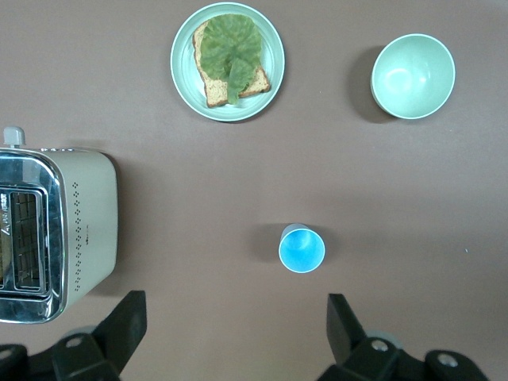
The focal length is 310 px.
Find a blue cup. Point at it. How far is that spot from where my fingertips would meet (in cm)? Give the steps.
Where the fingertips would meet: pixel (237, 310), depth ≈ 16.4 cm
Blue cup: pixel (302, 250), depth ≈ 58.1 cm
Ahead = object depth - fingertip depth = 58.1 - 16.4 = 41.7 cm
Right of the fingertips ≈ 9.8 cm
Down from the fingertips ≈ 4.4 cm
Total distance = sqrt(ahead^2 + right^2 + down^2) = sqrt(41.7^2 + 9.8^2 + 4.4^2) = 43.1 cm
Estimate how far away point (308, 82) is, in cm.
55.7
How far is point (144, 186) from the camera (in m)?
0.590
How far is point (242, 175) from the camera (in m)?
0.583
